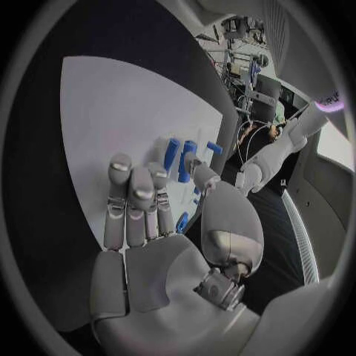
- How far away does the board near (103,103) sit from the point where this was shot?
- Close to 6.9 centimetres.
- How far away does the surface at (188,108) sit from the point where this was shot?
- Close to 15.9 centimetres.
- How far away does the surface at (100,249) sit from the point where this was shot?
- Close to 11.6 centimetres.
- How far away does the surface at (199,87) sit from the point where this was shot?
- Close to 16.2 centimetres.
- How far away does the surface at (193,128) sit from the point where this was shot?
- Close to 19.3 centimetres.
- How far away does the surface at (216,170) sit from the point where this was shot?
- Close to 53.2 centimetres.
